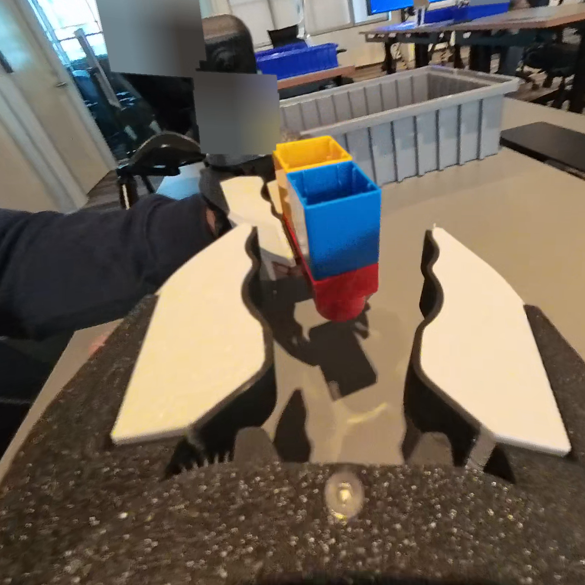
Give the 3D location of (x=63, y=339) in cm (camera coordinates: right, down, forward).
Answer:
(-22.0, 4.1, 39.2)

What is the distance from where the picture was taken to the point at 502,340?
0.251ft

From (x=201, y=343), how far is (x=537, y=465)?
0.068m

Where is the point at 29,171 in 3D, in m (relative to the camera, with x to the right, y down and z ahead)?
(-1.932, -0.938, 2.844)

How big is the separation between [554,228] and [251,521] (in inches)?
15.02

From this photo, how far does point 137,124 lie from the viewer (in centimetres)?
399.2

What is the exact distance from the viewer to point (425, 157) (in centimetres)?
45.2

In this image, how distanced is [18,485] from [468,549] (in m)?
0.066

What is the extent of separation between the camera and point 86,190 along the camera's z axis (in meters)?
3.606

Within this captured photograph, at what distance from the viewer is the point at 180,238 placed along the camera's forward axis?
0.350 metres

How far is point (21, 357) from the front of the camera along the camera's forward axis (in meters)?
0.357

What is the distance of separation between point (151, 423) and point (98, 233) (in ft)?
1.139

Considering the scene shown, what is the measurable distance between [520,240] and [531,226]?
0.030 metres

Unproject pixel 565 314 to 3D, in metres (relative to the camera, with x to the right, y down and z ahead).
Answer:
(0.204, 0.016, 0.236)

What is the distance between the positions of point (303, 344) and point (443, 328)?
21.1cm

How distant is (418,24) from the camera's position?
9.966 feet

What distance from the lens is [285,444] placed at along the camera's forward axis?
0.231 m

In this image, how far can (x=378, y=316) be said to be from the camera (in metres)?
0.287
